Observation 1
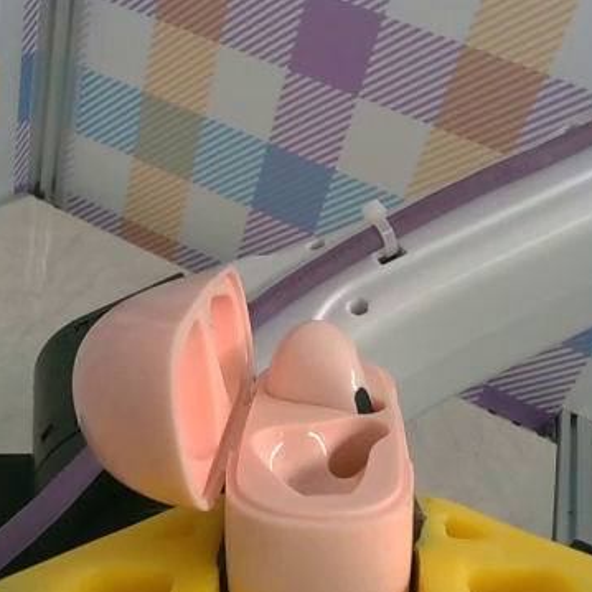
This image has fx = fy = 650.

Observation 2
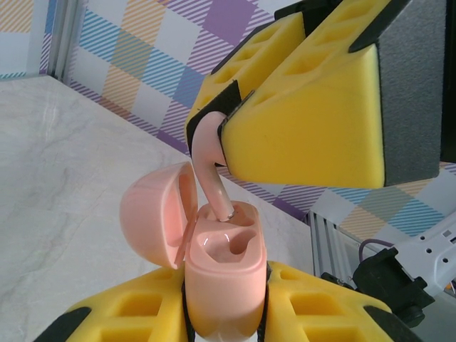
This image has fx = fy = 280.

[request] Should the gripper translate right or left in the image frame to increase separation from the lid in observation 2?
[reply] Right.
